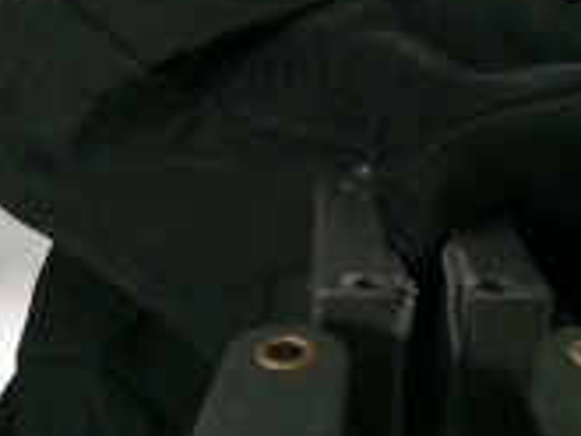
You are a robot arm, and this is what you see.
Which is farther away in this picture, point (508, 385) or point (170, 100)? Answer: point (170, 100)
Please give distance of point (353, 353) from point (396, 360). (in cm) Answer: 0.4 cm
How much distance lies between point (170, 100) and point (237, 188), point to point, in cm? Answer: 3.3 cm
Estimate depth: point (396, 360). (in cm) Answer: 7.9 cm
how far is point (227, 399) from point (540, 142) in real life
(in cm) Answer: 5.3 cm
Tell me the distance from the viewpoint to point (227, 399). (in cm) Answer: 6.4 cm
